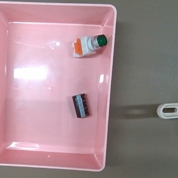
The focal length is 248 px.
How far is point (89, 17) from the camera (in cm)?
52.3
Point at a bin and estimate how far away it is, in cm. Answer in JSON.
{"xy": [39, 115], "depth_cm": 58.8}
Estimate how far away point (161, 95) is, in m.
0.58
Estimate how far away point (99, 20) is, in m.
0.54
